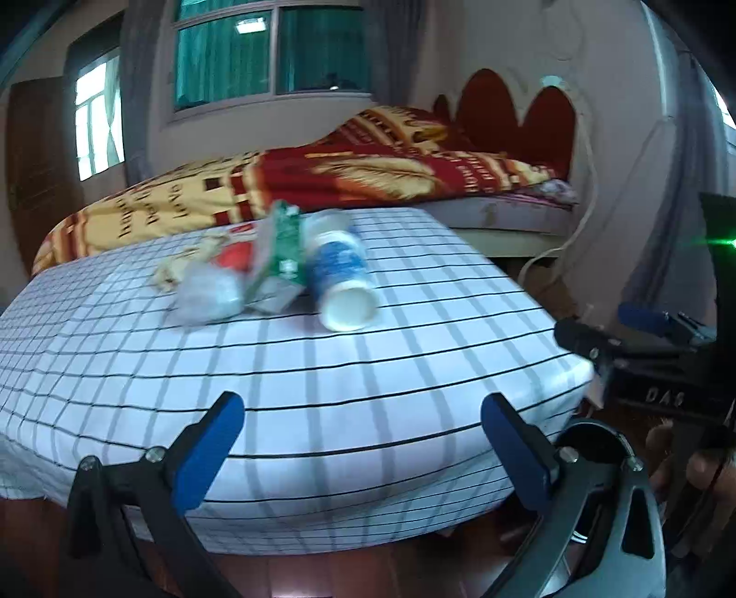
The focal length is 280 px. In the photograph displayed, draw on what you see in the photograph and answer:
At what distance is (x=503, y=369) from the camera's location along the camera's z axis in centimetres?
21.4

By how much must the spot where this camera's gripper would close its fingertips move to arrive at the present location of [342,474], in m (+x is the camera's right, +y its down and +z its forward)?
(-0.011, 0.071, 0.032)

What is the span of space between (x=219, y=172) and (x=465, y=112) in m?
1.466

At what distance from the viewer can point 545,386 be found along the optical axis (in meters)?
0.197

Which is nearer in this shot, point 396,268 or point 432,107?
point 396,268

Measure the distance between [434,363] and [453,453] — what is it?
77 mm

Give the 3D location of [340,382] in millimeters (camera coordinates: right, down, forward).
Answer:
(-14, 53, 212)

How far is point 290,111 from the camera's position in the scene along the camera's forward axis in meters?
1.578

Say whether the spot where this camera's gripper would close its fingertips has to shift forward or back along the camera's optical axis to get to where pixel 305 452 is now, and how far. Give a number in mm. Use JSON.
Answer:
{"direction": "forward", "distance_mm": 33}

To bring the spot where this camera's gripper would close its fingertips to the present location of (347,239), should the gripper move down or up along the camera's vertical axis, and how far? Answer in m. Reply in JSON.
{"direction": "up", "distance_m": 0.110}

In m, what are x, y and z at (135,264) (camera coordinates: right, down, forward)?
(-0.435, -0.095, 0.413)

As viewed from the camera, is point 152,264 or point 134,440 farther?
point 152,264

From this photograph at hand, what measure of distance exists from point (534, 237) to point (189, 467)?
1.047m

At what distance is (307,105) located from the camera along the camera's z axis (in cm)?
158.0

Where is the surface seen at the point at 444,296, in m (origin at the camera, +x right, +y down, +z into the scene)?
(0.096, -0.019, 0.307)

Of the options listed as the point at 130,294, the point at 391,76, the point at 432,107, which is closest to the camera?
the point at 130,294

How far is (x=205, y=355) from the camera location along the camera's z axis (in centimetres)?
23.4

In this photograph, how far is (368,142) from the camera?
1335 mm

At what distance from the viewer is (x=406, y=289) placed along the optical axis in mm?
321

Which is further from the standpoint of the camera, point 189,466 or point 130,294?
point 130,294

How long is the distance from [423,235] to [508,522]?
0.616 metres

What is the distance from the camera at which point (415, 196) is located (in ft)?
2.081

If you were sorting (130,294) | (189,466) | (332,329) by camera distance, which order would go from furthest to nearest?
1. (130,294)
2. (332,329)
3. (189,466)

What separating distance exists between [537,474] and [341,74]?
241.9 centimetres

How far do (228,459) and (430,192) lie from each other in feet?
2.239

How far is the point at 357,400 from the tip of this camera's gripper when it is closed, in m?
0.072

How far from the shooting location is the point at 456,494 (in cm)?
27.0
